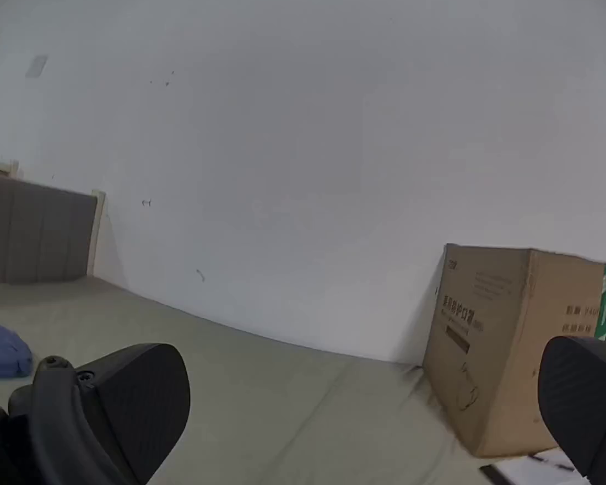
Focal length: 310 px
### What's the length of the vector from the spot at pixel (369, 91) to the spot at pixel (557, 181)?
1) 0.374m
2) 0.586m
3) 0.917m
3

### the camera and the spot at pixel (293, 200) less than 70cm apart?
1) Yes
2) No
2

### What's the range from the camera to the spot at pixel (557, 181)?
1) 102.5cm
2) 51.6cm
1

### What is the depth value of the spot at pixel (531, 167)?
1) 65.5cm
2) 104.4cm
2

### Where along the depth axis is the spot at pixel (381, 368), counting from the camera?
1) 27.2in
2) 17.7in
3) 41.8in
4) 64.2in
3

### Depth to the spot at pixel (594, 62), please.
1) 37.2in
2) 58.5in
1

